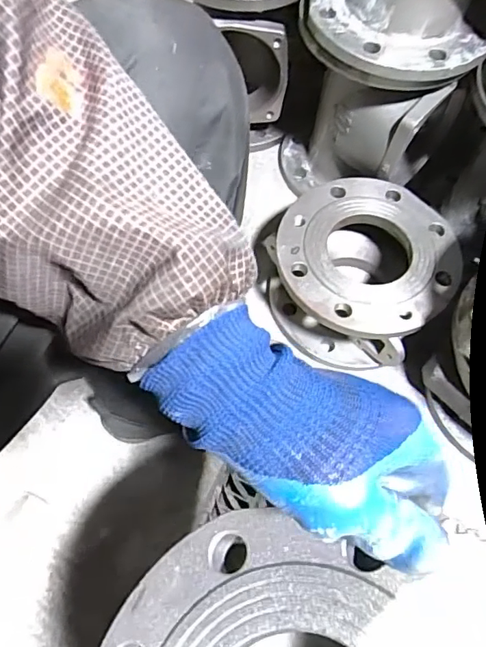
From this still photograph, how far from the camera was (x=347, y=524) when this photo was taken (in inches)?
7.43

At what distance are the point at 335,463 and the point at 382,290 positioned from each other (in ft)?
1.34

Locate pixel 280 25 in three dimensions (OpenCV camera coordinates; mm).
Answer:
(46, -363, 630)

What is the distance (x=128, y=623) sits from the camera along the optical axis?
0.848ft

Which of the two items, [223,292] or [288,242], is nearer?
[223,292]

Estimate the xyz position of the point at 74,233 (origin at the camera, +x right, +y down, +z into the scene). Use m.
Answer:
(-0.058, -0.031, 0.179)

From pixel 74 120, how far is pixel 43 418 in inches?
19.53

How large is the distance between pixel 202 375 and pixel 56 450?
0.49m

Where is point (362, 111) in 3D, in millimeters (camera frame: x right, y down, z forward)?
(144, -255, 622)

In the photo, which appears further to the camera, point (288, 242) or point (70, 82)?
point (288, 242)

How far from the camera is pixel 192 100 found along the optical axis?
0.821 ft

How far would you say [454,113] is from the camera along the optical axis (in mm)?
689

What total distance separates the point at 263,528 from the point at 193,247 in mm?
153

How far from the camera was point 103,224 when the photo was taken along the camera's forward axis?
6.97 inches

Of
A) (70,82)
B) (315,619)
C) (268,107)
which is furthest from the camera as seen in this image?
(268,107)

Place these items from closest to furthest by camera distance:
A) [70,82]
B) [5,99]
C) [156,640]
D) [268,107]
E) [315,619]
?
[5,99], [70,82], [315,619], [156,640], [268,107]

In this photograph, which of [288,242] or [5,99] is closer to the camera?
[5,99]

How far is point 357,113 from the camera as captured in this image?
2.061 feet

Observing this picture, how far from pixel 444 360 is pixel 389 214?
0.599 ft

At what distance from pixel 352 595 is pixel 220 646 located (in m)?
0.07

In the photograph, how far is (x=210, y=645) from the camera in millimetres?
235

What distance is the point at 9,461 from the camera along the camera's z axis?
604mm

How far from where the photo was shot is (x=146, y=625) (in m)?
0.25
